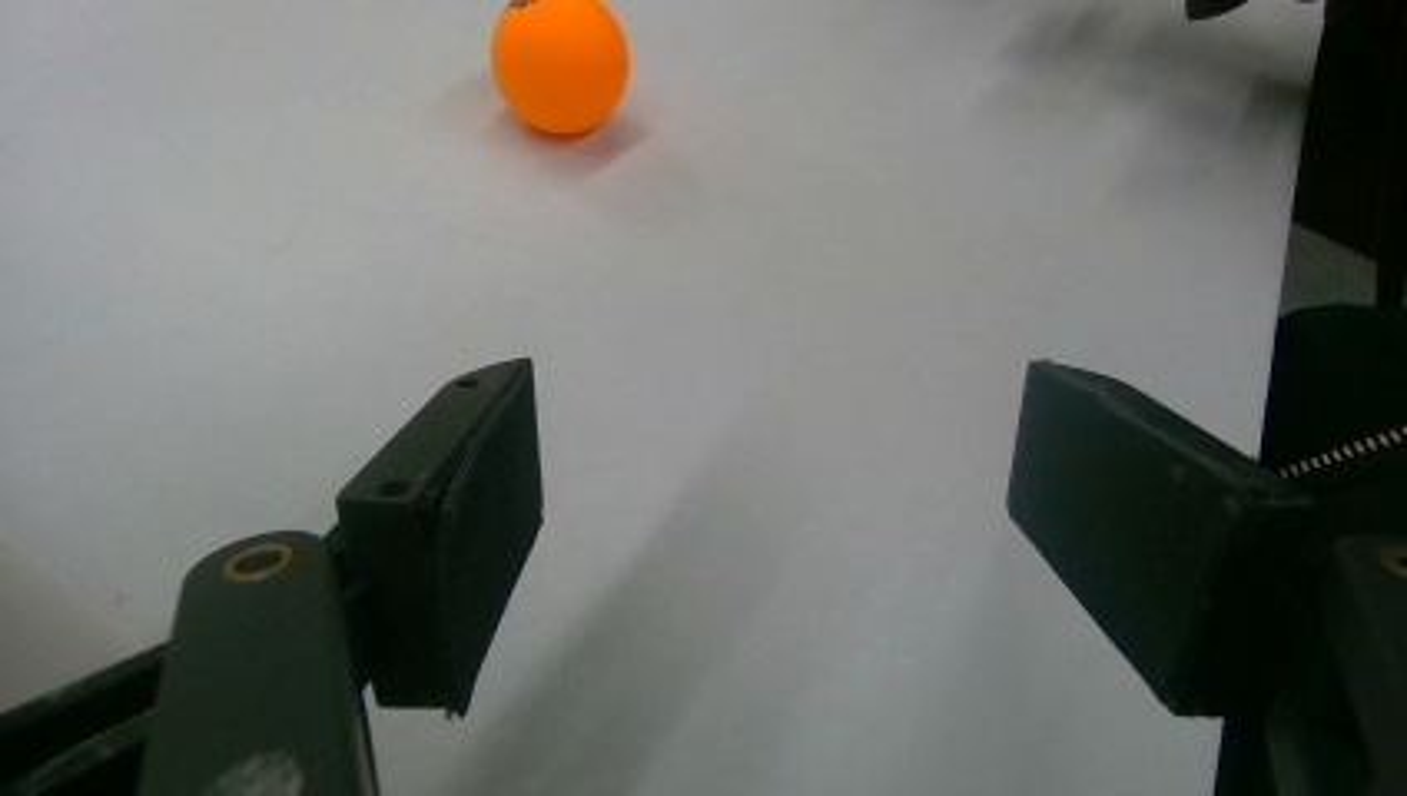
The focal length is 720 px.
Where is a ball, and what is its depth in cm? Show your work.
Pixel: (559, 61)
Edges: (492, 69), (628, 69)
Size in pixels = 628 − 492 = 136 px
Actual size ≈ 3.8 cm
Depth = focal length × actual size / size in pixels = 720 × 3.8 / 136 = 20.1 cm
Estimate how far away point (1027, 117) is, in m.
0.275
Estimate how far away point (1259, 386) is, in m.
0.205
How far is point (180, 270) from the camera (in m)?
0.173
